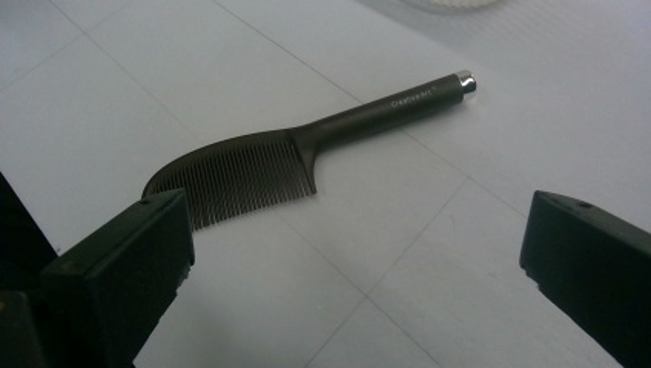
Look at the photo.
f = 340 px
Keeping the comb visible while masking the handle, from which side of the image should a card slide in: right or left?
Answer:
Right
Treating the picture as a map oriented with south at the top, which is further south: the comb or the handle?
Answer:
The handle
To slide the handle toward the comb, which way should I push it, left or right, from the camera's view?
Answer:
Left
